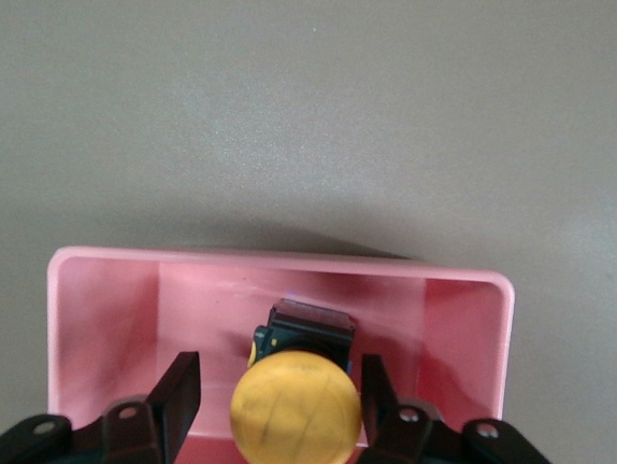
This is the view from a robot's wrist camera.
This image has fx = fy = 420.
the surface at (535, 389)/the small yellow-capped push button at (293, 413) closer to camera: the small yellow-capped push button at (293, 413)
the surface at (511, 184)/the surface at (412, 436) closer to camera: the surface at (412, 436)
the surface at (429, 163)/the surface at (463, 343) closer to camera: the surface at (463, 343)
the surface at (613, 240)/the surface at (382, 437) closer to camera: the surface at (382, 437)
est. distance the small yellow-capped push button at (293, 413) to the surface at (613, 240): 17.4 cm
